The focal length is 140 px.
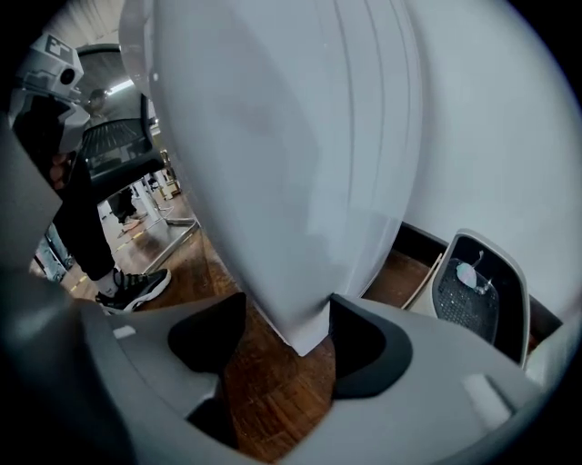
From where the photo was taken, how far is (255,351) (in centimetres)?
21.9

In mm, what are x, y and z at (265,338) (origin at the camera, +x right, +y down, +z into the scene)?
(-56, 228, 239)

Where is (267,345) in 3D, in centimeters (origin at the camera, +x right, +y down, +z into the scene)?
(-4.9, 23.7, 22.6)

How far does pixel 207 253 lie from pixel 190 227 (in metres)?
0.288

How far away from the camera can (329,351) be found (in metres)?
0.205

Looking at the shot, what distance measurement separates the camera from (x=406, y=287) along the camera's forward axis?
0.878 ft

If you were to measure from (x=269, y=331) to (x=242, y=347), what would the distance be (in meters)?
0.069

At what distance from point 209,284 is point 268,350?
27.5 cm

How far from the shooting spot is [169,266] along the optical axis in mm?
468

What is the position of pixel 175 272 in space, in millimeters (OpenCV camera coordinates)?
(-466, 172, 440)

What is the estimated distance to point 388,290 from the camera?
0.277m

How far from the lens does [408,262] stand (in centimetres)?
31.8

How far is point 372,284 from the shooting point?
30.0 cm

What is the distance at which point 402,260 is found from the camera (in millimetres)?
331

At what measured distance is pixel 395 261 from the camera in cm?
33.6

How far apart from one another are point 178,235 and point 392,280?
966mm
